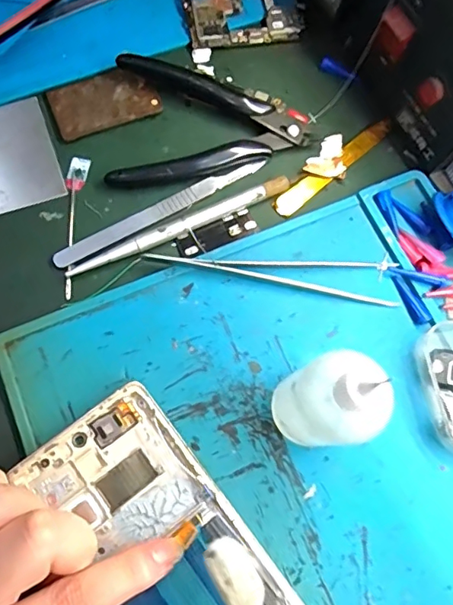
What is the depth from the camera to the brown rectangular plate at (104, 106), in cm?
29.8
